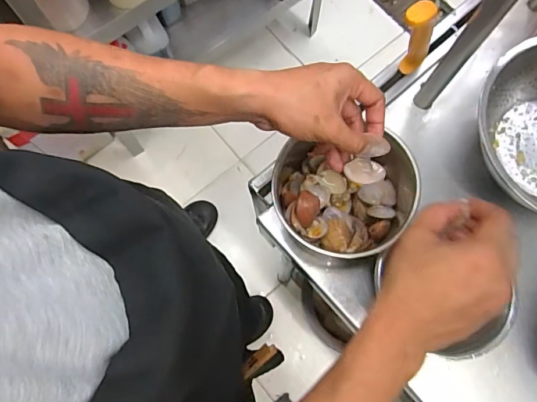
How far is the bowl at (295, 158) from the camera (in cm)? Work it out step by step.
Opposite edges: (270, 192), (420, 192)
Actual size ≈ 17.7 cm
Apparent size = 420 - 270 = 150 px
Focal length ≈ 440 px
Distance = focal length × actual size / apparent size = 440 × 17.7 / 150 = 51.9 cm
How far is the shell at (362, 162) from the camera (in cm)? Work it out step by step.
Opposite edges: (371, 137), (370, 184)
Actual size ≈ 4.5 cm
Apparent size = √((371 - 370)² + (184 - 137)²) = 47 px
Distance = focal length × actual size / apparent size = 440 × 4.5 / 47 = 42.1 cm
